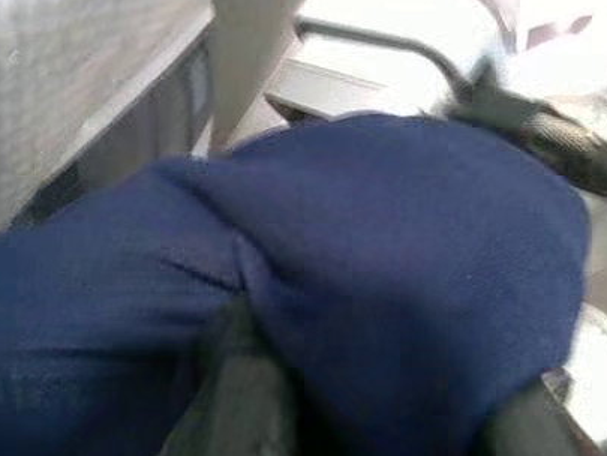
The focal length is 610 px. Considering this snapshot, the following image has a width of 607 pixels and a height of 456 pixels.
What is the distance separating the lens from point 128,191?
4.11 inches

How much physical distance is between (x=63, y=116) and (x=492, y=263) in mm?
177

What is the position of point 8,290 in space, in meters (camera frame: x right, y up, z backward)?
(-0.046, -0.010, -0.094)

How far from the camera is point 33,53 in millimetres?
161

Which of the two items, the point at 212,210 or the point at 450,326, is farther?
the point at 212,210

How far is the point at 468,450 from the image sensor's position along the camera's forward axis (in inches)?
2.40

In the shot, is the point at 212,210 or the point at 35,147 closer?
the point at 212,210

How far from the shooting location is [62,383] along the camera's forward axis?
0.084m

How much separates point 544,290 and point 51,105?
17.0 cm

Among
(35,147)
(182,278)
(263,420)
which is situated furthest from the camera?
(35,147)

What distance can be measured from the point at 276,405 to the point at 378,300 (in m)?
0.015

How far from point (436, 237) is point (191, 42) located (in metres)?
0.332

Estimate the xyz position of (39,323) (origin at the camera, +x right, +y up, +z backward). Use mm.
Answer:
(-38, -14, -87)

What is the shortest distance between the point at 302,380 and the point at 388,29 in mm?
77

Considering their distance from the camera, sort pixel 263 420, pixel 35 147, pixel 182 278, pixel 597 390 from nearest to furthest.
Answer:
1. pixel 263 420
2. pixel 182 278
3. pixel 35 147
4. pixel 597 390

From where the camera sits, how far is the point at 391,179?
74mm

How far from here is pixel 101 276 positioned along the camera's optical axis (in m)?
0.088

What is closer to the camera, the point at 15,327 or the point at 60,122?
the point at 15,327

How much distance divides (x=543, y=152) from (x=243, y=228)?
0.056 meters

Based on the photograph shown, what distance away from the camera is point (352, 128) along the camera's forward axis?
0.087 metres

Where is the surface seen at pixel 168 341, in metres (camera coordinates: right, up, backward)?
(-0.018, -0.015, -0.083)

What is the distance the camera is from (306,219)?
0.246 ft

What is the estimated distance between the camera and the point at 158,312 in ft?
0.274
